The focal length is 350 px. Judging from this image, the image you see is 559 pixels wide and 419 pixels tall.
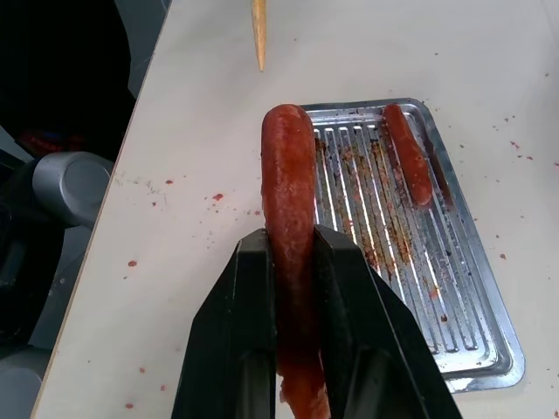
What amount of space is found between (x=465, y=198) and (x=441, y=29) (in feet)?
0.62

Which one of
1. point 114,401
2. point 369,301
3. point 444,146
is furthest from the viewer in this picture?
point 444,146

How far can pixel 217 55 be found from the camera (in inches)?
13.02

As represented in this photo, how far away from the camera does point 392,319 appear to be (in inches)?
2.48

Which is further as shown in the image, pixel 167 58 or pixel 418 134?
pixel 167 58

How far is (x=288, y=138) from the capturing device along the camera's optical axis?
0.303 feet

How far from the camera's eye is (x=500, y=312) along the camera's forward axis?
0.21 m

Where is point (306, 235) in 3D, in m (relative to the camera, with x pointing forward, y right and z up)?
(0.087, 0.008, -0.007)

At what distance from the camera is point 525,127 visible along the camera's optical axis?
0.932 feet

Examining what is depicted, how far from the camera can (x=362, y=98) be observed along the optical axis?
0.30 metres

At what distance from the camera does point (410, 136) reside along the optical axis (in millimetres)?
264

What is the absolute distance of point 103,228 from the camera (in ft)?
0.85

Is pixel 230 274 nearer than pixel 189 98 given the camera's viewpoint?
Yes

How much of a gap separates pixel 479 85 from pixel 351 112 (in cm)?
12.4

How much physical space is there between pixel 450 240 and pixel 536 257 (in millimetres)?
61

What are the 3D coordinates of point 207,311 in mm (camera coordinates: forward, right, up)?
(66, -13, -20)

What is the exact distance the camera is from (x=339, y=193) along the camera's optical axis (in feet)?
0.85

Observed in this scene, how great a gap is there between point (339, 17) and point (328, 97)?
11.0 centimetres

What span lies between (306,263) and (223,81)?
270mm

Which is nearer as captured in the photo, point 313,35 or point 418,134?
point 418,134

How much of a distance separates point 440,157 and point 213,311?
246 mm

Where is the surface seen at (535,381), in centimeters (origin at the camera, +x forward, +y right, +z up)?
(20.6, 15.8, -10.5)

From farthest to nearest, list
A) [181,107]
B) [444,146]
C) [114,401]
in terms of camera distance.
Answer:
[181,107]
[444,146]
[114,401]
